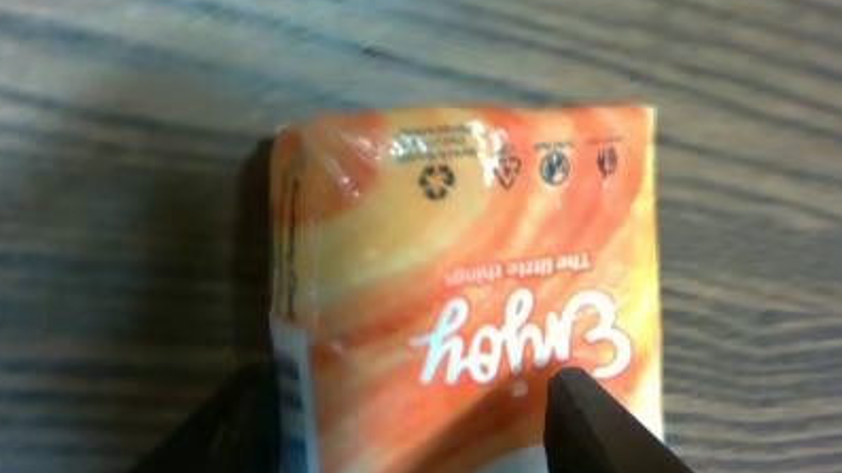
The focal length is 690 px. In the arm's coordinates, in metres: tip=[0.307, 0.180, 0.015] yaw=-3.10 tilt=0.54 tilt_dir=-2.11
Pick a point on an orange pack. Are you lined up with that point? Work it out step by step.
Orange pack: at (480, 300)
Spot straight below the gripper: (418, 400)
Gap right in the picture ≈ 0.005 m
Gap up in the picture ≈ 0.015 m
Picture right, in the arm's axes = (cos(yaw), sin(yaw)) = (cos(-3.10), sin(-3.10)) = (-0.999, -0.042)
Picture up, in the arm's axes = (-sin(yaw), cos(yaw)) = (0.042, -0.999)
Move = gap right × picture right + gap up × picture up = 0.005 × (-0.999, -0.042) + 0.015 × (0.042, -0.999) = (-0.004, -0.015) m
Target = tip + move = (0.307, 0.180) + (-0.004, -0.015) = (0.303, 0.165) m
Distance to move = √((-0.004)² + (-0.015)²) = 0.016 m
Lined up (within 0.02 m)? 0.016 < 0.02, so yes
